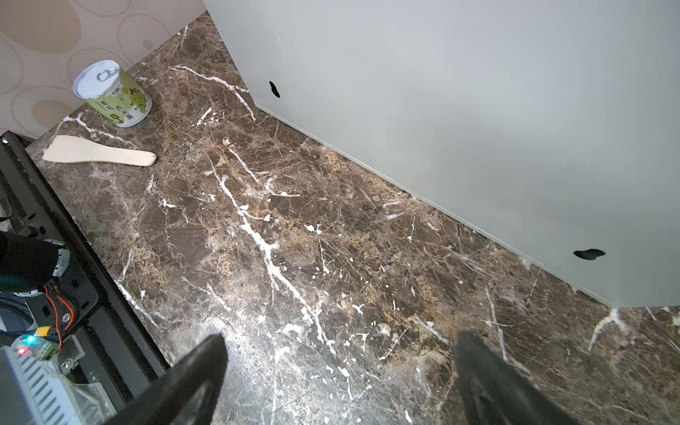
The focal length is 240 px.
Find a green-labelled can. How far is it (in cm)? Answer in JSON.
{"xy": [102, 84], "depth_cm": 36.5}
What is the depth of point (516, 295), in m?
0.267
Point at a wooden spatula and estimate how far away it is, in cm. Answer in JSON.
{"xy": [69, 148], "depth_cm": 40.5}
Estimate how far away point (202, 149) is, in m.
0.382
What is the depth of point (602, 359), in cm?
24.0
